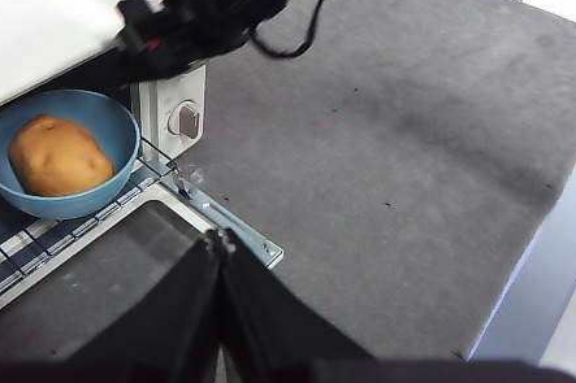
Estimate, in the real 3D scene, the distance from the potato at pixel (60, 155) to the bowl at pixel (126, 144). Report lengths in millimetres. Format: JSON
=> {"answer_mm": 65}
What distance is the bowl at pixel (126, 144) from the camera at? Report lengths in millimetres. Format: JSON
=> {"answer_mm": 506}
What does the potato at pixel (60, 155) measure across? Report lengths in millimetres. Format: JSON
=> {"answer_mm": 65}
